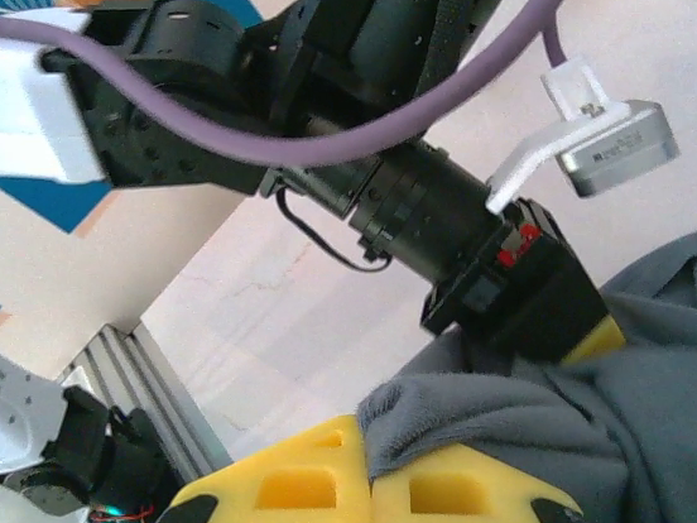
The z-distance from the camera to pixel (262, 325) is 55 cm.
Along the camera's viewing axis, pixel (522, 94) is 54 cm out.
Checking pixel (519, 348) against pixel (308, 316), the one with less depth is pixel (519, 348).
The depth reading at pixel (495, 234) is 21 cm.
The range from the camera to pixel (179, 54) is 18 cm.
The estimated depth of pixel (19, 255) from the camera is 64 cm.
